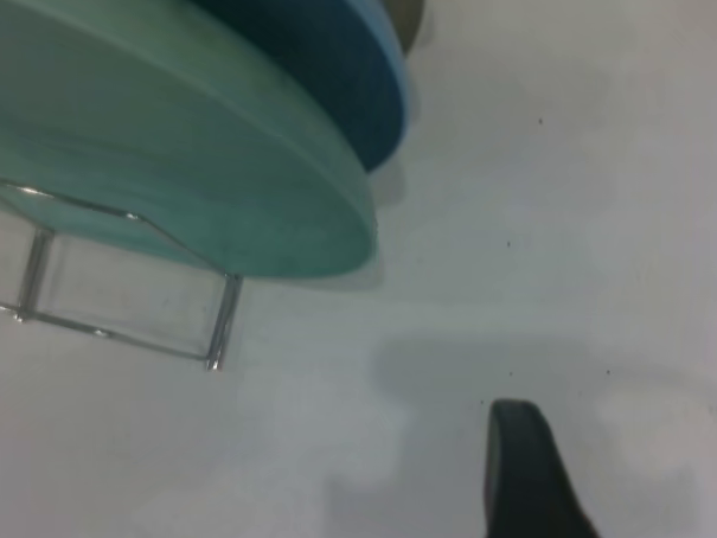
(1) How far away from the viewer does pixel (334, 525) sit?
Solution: 30.0 cm
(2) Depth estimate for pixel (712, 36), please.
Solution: 34.4 cm
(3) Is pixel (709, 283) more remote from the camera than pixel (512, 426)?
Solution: yes
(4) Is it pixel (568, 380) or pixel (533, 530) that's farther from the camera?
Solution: pixel (568, 380)
